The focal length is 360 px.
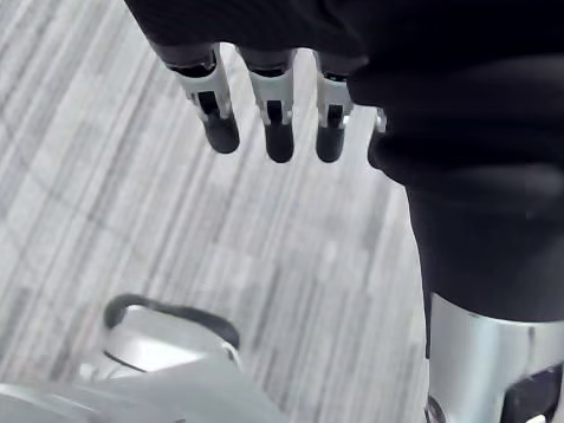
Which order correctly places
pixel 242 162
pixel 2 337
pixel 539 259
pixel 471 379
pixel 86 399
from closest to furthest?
pixel 539 259 → pixel 471 379 → pixel 86 399 → pixel 2 337 → pixel 242 162

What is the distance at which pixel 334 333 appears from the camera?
67.7cm

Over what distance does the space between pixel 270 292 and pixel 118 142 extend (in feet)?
1.18

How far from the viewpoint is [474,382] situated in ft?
0.26

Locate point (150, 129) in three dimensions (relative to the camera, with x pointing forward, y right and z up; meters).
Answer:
(0.639, -0.220, 0.138)

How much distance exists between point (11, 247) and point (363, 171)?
2.013ft

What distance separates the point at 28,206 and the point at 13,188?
1.29 inches

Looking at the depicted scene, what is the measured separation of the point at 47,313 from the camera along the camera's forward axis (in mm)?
548

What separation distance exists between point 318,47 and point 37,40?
0.70m

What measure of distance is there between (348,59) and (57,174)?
617 millimetres

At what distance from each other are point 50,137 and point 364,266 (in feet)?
1.93

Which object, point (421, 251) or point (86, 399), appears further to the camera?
point (86, 399)

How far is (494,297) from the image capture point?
67 millimetres

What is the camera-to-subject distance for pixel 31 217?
1.856 feet

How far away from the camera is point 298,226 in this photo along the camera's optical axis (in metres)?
0.69

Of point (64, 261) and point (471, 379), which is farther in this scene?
point (64, 261)

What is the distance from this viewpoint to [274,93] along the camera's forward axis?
158 mm

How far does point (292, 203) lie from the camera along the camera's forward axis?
2.263 ft

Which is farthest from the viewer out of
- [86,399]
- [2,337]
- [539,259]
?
[2,337]

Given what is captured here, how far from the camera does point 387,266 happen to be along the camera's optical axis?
735mm

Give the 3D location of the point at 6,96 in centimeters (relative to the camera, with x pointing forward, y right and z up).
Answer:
(58.5, -41.3, 17.2)

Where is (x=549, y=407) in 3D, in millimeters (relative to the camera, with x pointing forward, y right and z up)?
(86, 70, -51)

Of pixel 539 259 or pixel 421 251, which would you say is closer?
pixel 539 259
